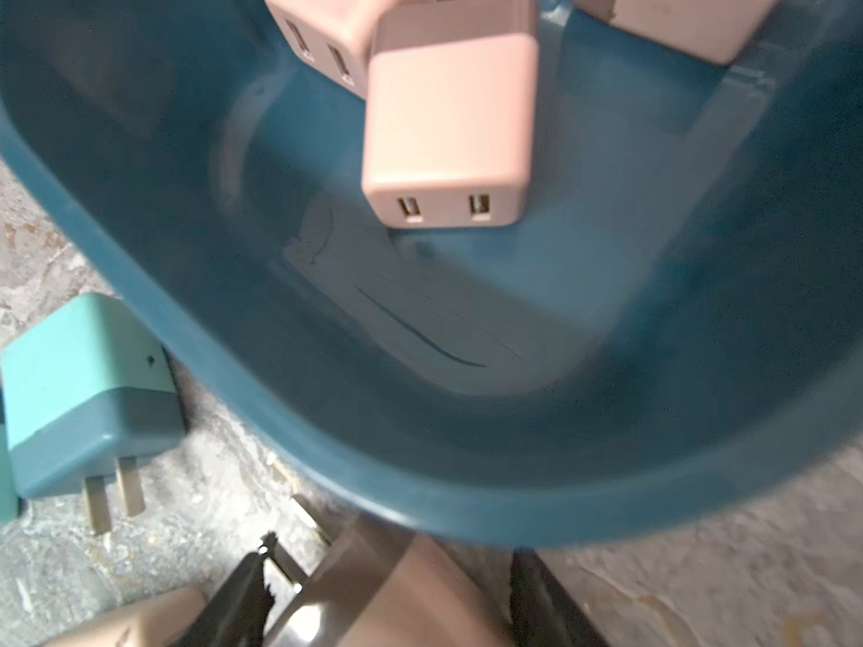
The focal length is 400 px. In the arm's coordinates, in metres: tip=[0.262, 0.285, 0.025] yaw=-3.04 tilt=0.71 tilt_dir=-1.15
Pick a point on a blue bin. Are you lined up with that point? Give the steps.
Blue bin: pixel (566, 377)
Spot straight below the gripper: (399, 577)
Offset right in the image ≈ 0.042 m
Offset up in the image ≈ 0.045 m
Image right, in the arm's axes = (cos(yaw), sin(yaw)) = (cos(-3.04), sin(-3.04)) = (-0.995, -0.101)
Image up, in the arm's axes = (-sin(yaw), cos(yaw)) = (0.101, -0.995)
Move = offset right * image right + offset up * image up = 0.042 * (-0.995, -0.101) + 0.045 * (0.101, -0.995) = (-0.037, -0.049) m
New position = tip + move = (0.262, 0.285) + (-0.037, -0.049) = (0.225, 0.236) m
Distance to move = sqrt((-0.037)^2 + (-0.049)^2) = 0.061 m
Lined up (within 0.02 m)? 0.061 >= 0.02, so no
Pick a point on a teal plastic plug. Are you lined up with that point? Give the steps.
Teal plastic plug: pixel (93, 415)
Spot straight below the gripper: (399, 577)
Offset right in the image ≈ -0.081 m
Offset up in the image ≈ 0.035 m
Image right, in the arm's axes = (cos(yaw), sin(yaw)) = (cos(-3.04), sin(-3.04)) = (-0.995, -0.101)
Image up, in the arm's axes = (-sin(yaw), cos(yaw)) = (0.101, -0.995)
Move = offset right * image right + offset up * image up = -0.081 * (-0.995, -0.101) + 0.035 * (0.101, -0.995) = (0.084, -0.027) m
New position = tip + move = (0.262, 0.285) + (0.084, -0.027) = (0.346, 0.258) m
Distance to move = sqrt(0.084^2 + (-0.027)^2) = 0.088 m
Lined up (within 0.02 m)? 0.088 >= 0.02, so no
